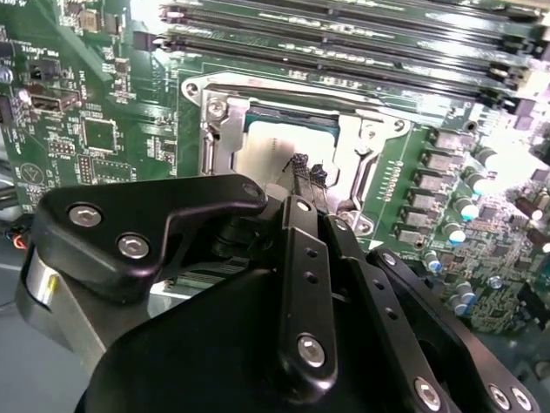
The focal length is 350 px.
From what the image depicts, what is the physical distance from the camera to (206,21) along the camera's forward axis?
137mm

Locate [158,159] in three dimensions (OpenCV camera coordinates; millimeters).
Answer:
(-58, -24, 171)

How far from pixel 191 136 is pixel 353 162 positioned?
0.078 meters

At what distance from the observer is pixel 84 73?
0.504ft

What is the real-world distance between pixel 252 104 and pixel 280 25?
1.30 inches

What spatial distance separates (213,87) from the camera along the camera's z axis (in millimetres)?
150

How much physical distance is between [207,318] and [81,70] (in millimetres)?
139

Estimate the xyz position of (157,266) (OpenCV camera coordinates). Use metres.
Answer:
(-0.024, 0.012, 0.071)

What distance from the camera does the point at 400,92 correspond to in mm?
147

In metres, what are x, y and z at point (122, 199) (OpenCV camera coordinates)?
(-0.036, -0.002, 0.082)

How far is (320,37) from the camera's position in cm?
13.8

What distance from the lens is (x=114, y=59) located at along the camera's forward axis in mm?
150

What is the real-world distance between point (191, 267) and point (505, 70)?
14.0cm

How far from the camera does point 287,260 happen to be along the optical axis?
8.5 cm

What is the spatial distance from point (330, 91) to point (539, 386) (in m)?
0.170

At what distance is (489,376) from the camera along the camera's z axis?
81 millimetres

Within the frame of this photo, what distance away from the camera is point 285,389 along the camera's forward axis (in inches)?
2.33

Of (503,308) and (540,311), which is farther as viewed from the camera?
(503,308)

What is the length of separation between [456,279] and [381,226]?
58mm

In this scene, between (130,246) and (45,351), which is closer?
(130,246)

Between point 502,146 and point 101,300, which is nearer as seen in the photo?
point 101,300

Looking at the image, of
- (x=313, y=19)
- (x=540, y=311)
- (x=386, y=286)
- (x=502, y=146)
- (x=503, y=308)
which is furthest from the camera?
(x=503, y=308)

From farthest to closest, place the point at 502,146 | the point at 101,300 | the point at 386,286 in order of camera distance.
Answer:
the point at 502,146
the point at 386,286
the point at 101,300
